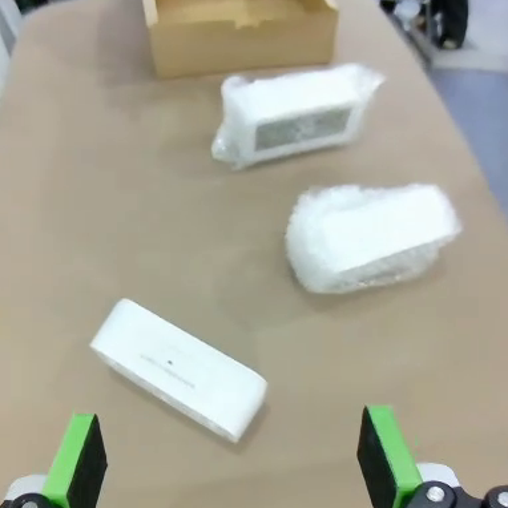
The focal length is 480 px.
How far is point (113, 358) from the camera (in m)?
0.352
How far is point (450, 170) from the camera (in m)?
0.523
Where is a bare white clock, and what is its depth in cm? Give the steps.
Pixel: (178, 369)
Edges: (101, 324), (255, 414)
Apparent span = √((255 - 101)² + (414 - 324)²) = 178 px
Real span ≈ 13.6 cm
Depth = focal length × real span / apparent span = 480 × 13.6 / 178 = 36.7 cm
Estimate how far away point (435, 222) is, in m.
0.393
